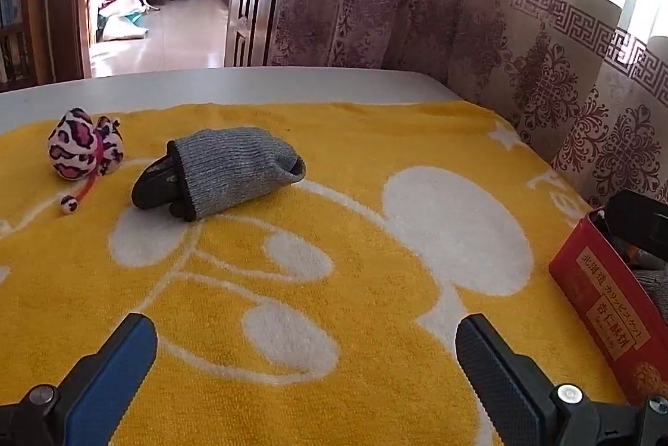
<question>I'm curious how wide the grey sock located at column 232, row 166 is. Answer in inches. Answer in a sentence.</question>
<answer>Measured across, the grey sock located at column 232, row 166 comes to 2.1 in.</answer>
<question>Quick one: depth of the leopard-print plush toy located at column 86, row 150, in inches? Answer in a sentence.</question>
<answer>The leopard-print plush toy located at column 86, row 150 has a depth from the camera of 9.5 in.</answer>
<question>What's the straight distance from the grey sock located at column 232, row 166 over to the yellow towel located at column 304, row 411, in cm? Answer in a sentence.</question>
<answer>A string stretched from the grey sock located at column 232, row 166 to the yellow towel located at column 304, row 411 would measure 15.8 cm.</answer>
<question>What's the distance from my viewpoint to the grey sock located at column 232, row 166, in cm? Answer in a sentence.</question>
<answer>The grey sock located at column 232, row 166 lies at roughly 24.0 cm from the camera.</answer>
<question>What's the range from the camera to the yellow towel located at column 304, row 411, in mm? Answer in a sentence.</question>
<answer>Looking through the camera, the yellow towel located at column 304, row 411 is about 160 mm away.</answer>
